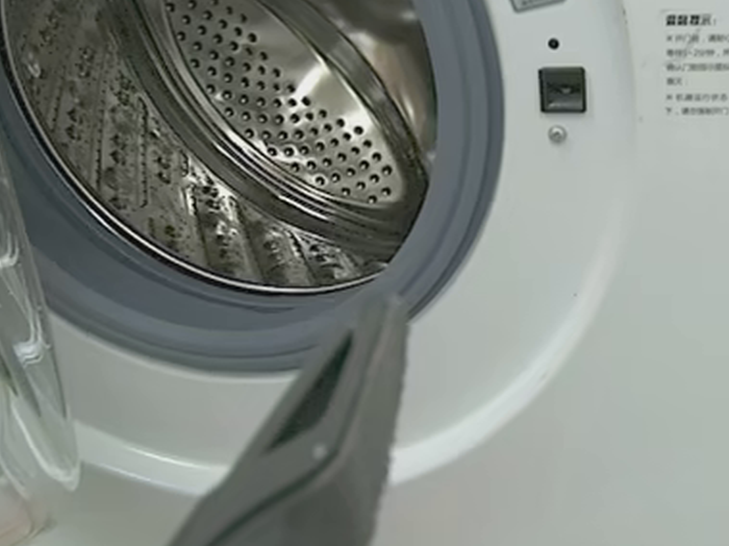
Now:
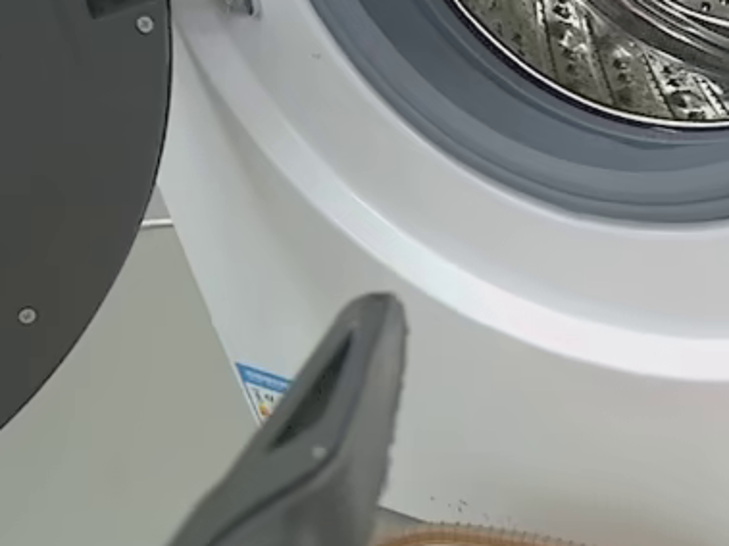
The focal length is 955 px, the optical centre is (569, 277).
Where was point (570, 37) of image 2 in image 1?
[222, 226]
